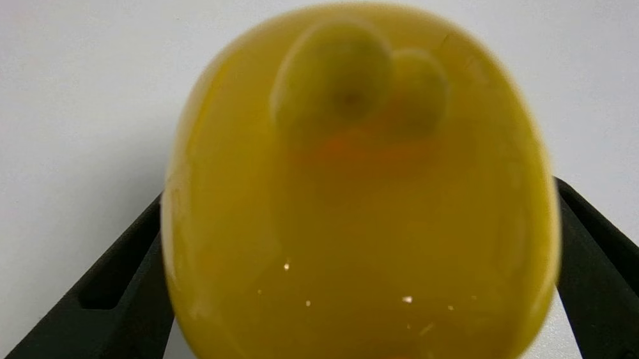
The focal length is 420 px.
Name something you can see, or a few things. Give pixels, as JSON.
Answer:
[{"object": "duck", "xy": [360, 215]}]

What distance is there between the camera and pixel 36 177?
0.518 ft

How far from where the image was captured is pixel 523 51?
0.637 feet

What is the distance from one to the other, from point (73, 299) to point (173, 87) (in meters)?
0.118

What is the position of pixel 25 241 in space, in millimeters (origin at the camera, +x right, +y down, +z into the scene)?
(-104, 22, 147)

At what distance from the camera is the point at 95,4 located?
195 millimetres

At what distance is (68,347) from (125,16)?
0.546 ft

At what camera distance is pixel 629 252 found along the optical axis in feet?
0.289

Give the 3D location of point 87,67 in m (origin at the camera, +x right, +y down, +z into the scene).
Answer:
(-0.098, -0.047, 0.181)

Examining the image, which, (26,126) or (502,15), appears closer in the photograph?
(26,126)

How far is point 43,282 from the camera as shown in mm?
141

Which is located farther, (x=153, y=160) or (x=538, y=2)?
(x=538, y=2)

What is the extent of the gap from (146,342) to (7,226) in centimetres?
10.1

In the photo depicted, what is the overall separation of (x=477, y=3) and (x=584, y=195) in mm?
105

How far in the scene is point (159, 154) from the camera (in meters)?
0.164

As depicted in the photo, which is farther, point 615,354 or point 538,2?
point 538,2

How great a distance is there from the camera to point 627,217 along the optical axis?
16.0 centimetres

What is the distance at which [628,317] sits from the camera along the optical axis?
0.252 ft
